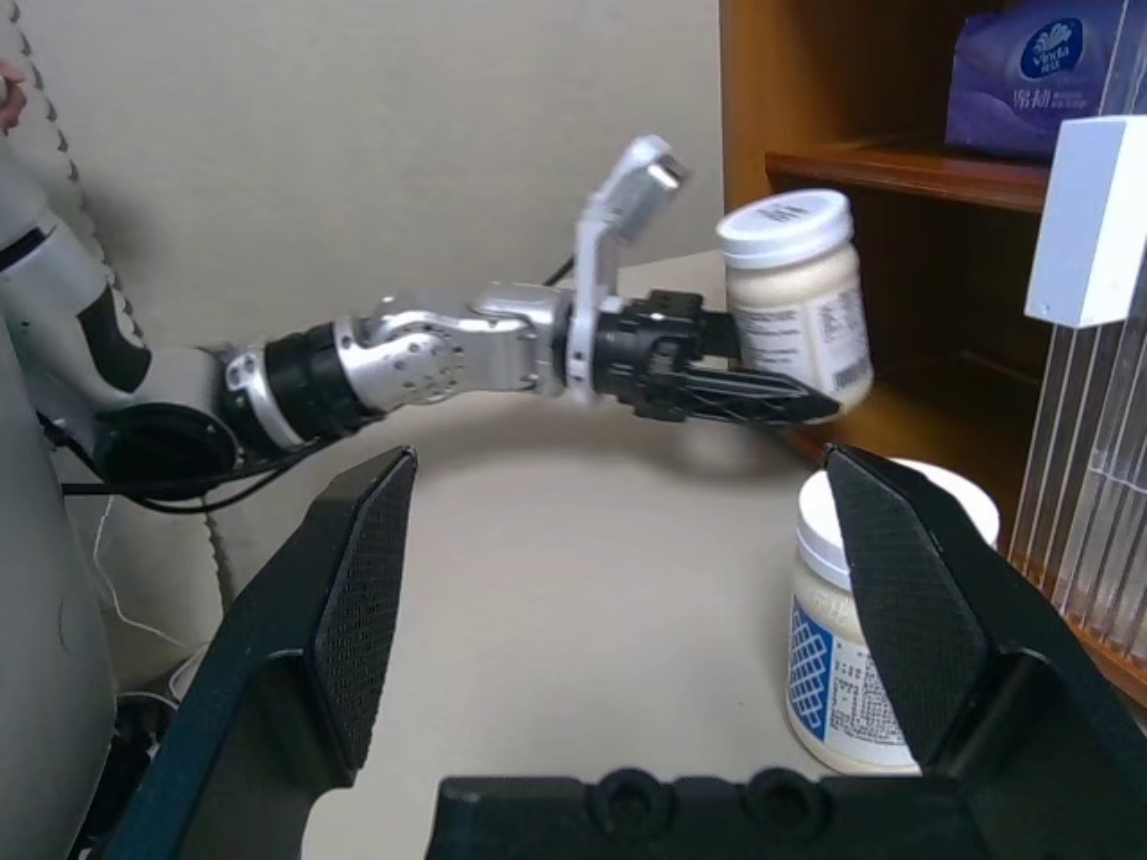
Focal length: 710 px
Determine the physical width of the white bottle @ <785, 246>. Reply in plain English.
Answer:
0.055 m
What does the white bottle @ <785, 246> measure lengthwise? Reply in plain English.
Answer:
Around 0.086 m, longest side.
